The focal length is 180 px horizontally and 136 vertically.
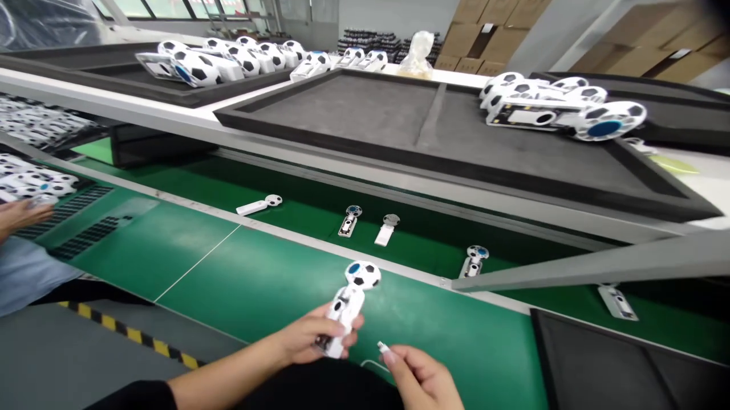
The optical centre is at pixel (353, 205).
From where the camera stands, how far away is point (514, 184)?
19.3cm

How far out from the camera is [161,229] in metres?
0.69

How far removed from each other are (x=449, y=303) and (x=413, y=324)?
13.5 cm

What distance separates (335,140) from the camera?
0.707 feet

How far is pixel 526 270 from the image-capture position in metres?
0.35

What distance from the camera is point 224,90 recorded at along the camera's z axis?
314mm

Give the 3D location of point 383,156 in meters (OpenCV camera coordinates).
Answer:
(0.036, -0.079, 0.216)

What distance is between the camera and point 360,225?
753 millimetres

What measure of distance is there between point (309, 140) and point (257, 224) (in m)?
0.61

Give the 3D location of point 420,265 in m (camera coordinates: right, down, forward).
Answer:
(0.239, 0.280, 0.638)

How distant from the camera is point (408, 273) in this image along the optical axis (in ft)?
1.96

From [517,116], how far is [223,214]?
0.93m

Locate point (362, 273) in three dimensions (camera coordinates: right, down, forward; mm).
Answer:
(16, 160, 319)

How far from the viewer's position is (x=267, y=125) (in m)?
0.23

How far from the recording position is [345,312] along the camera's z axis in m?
0.28
